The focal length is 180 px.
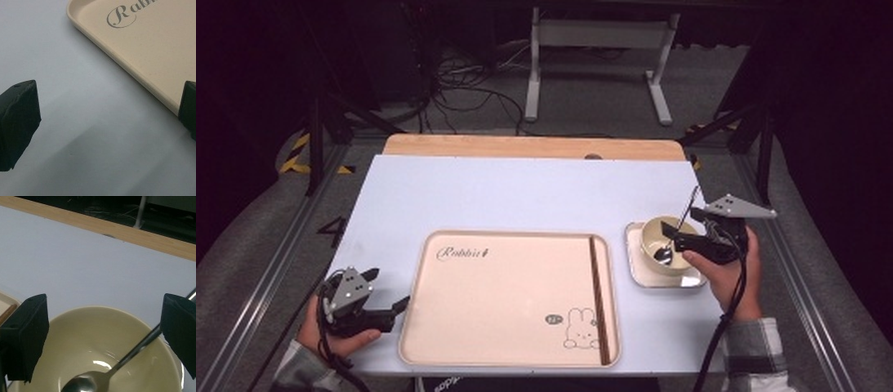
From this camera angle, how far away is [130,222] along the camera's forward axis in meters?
1.743

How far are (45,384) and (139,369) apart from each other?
9.0 centimetres

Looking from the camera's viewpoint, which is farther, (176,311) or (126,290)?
(126,290)

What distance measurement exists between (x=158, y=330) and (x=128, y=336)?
0.104ft

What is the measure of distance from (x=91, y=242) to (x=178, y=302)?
0.989 feet

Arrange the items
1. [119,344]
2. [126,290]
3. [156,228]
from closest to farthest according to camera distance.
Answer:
[119,344], [126,290], [156,228]

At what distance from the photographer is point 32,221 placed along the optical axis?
40.1 centimetres

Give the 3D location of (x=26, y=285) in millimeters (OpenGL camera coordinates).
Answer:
(-113, 14, -274)

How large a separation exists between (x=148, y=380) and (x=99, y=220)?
0.406 m

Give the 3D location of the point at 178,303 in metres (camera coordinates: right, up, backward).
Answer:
(0.039, -0.005, -0.088)

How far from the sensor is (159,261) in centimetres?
33.7

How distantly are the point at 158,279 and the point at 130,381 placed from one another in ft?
0.602

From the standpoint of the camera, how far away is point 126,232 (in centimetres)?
43.6

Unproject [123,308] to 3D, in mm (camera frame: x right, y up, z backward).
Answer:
(37, -21, -260)

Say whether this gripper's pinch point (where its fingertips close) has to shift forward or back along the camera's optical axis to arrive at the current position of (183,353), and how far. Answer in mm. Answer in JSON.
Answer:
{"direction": "back", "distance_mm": 30}

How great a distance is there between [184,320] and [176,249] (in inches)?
14.27

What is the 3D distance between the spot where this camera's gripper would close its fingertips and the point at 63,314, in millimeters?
63

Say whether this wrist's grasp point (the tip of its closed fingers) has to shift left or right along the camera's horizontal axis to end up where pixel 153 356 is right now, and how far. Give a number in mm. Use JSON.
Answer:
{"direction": "right", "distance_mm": 46}

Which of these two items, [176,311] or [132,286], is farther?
[132,286]

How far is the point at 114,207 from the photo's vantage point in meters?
1.926

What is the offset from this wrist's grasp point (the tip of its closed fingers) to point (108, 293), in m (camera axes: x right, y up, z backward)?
(0.013, 0.009, -0.163)

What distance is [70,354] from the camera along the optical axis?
18.6 cm

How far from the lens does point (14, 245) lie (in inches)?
13.36

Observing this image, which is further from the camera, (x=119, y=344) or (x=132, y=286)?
(x=132, y=286)

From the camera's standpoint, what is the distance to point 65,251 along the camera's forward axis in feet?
1.105

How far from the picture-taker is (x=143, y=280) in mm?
301

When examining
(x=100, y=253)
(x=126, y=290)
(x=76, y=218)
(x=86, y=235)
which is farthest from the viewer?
(x=76, y=218)
